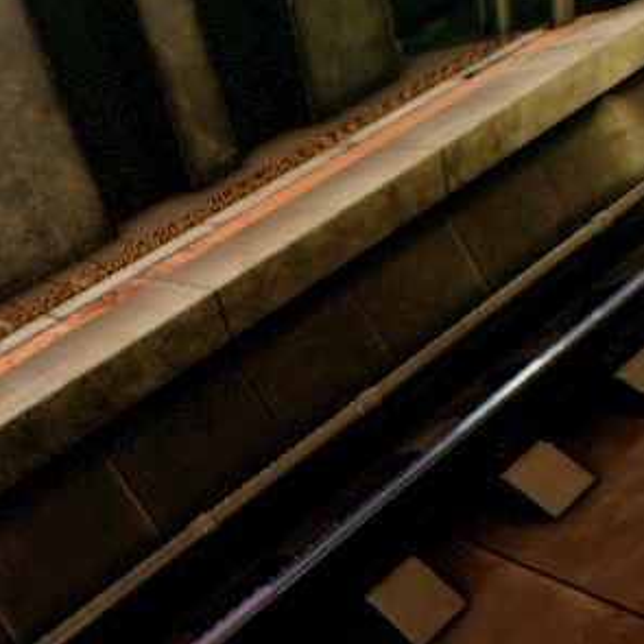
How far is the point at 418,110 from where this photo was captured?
6431 millimetres

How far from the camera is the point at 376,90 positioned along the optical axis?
751 centimetres

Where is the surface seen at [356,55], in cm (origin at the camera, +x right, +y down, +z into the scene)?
(21, -233, 726)

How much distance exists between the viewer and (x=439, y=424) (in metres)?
4.32

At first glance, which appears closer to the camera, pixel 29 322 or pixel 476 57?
pixel 29 322

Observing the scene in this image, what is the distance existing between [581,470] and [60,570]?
2764 mm

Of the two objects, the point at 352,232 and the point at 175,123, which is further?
the point at 175,123

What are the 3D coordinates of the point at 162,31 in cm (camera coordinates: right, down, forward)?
(-128, -216, 579)

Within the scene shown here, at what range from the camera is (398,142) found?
18.8 ft

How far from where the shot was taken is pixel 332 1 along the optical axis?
22.8 feet

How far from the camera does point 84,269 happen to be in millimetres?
5225

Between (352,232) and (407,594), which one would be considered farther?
(352,232)

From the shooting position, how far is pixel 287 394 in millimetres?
4445

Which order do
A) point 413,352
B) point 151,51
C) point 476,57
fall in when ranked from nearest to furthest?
point 413,352 → point 151,51 → point 476,57

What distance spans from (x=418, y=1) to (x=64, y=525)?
292 inches

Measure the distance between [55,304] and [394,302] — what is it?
90.6 inches

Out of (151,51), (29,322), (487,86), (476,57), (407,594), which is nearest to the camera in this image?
(407,594)

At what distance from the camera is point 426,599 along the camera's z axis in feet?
10.4

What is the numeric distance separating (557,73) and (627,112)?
3.31ft

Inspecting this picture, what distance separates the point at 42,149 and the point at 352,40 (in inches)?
127

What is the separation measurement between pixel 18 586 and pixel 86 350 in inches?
53.8

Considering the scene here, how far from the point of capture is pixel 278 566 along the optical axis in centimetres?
367

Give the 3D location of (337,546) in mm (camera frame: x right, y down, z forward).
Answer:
(72, 1064, 3245)
